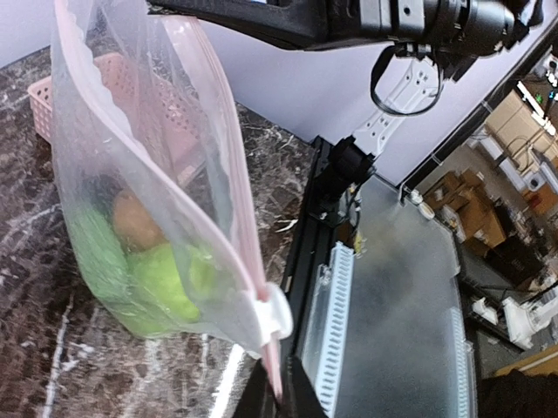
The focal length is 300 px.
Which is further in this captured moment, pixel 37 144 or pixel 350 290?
pixel 350 290

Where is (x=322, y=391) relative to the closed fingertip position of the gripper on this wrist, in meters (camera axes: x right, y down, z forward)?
(0.067, 0.194, 0.262)

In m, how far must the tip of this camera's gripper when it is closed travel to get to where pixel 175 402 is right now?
0.262

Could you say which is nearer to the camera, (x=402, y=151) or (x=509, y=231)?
(x=402, y=151)

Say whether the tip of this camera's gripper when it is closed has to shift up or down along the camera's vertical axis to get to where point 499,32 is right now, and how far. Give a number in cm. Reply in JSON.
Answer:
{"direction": "up", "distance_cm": 15.8}

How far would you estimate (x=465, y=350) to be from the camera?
21.59 inches

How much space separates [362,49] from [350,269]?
49.1cm

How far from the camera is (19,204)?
302 millimetres

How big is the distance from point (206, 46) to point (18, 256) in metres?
0.346

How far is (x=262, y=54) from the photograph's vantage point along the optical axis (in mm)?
664

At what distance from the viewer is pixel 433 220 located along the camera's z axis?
835 mm

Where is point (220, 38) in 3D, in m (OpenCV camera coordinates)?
(-0.128, -0.427, 0.653)

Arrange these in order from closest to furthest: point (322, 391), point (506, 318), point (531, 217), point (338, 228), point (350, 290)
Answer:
1. point (322, 391)
2. point (350, 290)
3. point (338, 228)
4. point (506, 318)
5. point (531, 217)

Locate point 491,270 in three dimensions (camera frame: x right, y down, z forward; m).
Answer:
(2.613, 0.715, 2.847)

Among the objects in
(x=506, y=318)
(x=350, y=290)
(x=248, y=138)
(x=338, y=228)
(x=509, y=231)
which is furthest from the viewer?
(x=509, y=231)

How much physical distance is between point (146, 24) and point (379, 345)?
521 mm

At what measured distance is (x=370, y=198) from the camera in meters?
0.714

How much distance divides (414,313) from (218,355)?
416mm

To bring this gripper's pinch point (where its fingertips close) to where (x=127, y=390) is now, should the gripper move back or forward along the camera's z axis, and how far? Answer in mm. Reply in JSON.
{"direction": "forward", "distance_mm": 162}

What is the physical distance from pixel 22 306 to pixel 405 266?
69.2cm

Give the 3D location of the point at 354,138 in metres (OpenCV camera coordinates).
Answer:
(0.146, -0.128, 0.505)

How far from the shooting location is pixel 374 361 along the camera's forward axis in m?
0.424

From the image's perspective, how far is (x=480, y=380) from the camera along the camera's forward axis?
0.512m

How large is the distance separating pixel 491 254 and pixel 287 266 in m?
3.417

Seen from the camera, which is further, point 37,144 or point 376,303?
point 376,303

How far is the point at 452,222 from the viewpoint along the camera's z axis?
112.24 inches

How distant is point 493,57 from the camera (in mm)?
507
